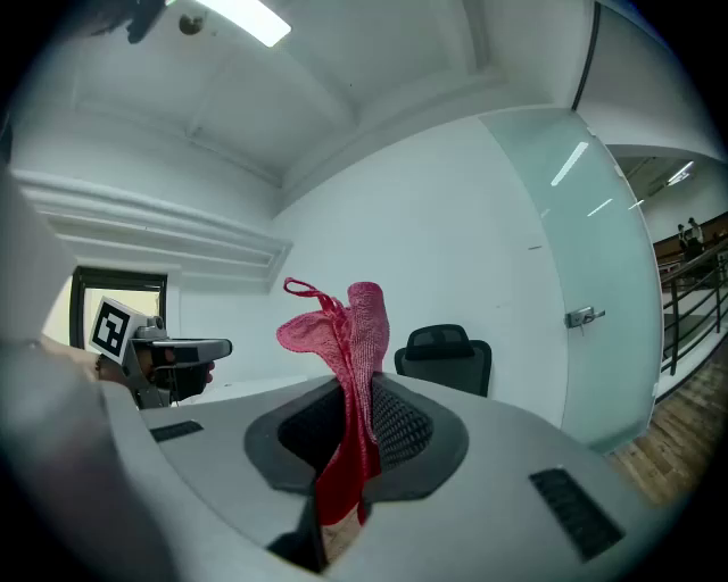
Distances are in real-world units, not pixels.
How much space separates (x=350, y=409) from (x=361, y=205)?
1.43 m

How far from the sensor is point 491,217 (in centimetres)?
85.7

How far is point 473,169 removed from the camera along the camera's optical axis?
0.90 metres

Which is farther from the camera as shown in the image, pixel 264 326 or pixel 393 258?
pixel 264 326

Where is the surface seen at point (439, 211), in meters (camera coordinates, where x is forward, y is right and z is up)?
(1.016, 0.489, 0.501)

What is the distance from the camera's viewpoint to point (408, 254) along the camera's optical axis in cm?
110.6

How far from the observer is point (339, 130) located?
1.67 m

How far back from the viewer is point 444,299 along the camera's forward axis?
0.98 metres

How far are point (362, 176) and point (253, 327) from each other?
6.104ft

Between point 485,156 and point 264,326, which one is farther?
point 264,326

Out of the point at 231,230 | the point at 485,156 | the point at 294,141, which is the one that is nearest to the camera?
the point at 485,156

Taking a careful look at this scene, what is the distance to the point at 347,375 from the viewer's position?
0.10m

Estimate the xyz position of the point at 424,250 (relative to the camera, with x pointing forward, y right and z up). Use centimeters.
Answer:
(105.5, 38.6, 24.4)

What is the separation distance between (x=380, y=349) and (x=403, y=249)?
109.5 centimetres

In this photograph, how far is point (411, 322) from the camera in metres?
1.07

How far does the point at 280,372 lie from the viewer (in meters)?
1.67

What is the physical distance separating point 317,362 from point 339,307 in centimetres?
150.3

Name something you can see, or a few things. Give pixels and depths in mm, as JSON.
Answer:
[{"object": "pink cloth", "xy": [347, 331], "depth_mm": 108}]
